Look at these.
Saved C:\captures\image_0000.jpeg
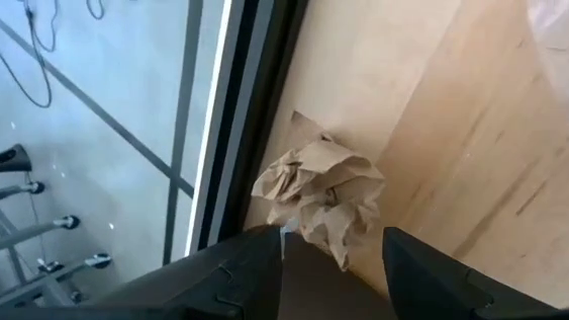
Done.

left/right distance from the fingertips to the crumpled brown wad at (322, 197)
Left 0.5 centimetres.
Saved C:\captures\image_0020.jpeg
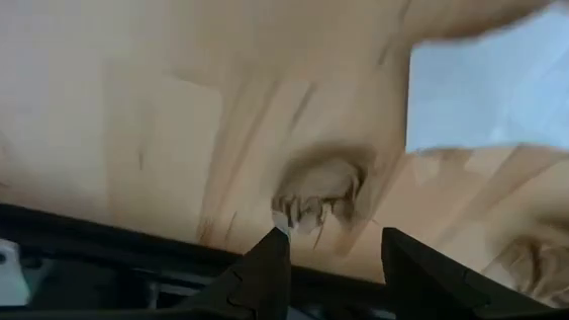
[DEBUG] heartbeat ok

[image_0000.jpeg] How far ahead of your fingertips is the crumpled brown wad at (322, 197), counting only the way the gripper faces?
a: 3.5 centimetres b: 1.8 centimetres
b
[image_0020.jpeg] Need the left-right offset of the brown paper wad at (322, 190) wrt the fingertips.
Left 0.4 centimetres.
